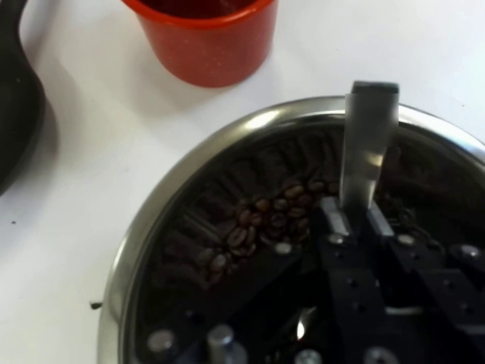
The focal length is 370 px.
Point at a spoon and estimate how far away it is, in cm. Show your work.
Position in the image: (364, 162)
Edge pixels: (365, 209), (373, 81)
Apparent size = √((373 - 365)² + (209 - 81)²) = 128 px
True size ≈ 5.1 cm
Distance from the camera = focal length × true size / apparent size = 370 × 5.1 / 128 = 14.7 cm
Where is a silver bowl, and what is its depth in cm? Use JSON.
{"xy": [259, 120], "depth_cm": 17.5}
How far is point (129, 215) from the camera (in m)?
0.228
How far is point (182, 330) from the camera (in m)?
0.085
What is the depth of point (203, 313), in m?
0.091
